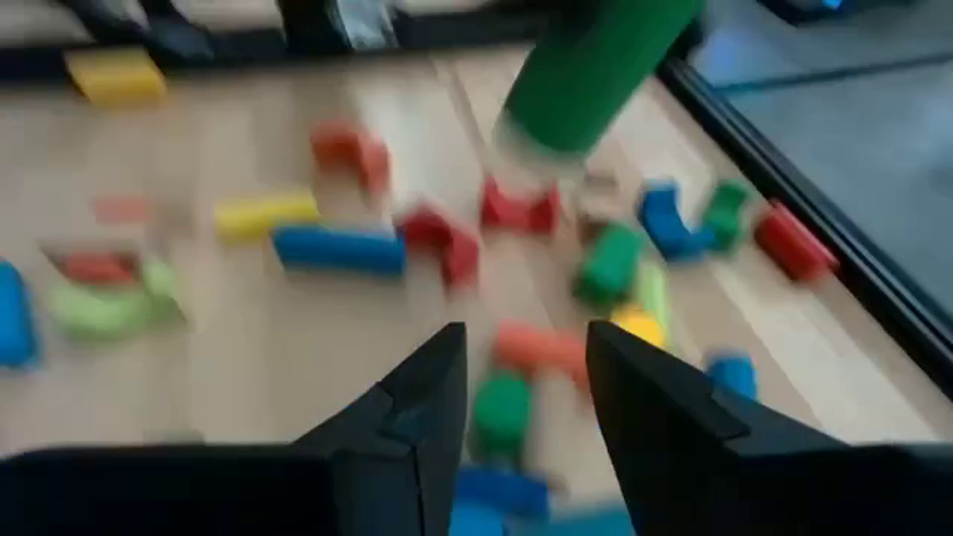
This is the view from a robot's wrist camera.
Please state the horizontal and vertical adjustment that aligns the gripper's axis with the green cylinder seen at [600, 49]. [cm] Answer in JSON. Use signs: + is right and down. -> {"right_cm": 2.1, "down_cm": -6.4}
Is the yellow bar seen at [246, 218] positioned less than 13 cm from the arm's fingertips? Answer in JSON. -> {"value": false}
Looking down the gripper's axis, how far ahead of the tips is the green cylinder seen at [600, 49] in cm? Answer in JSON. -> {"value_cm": 3.5}
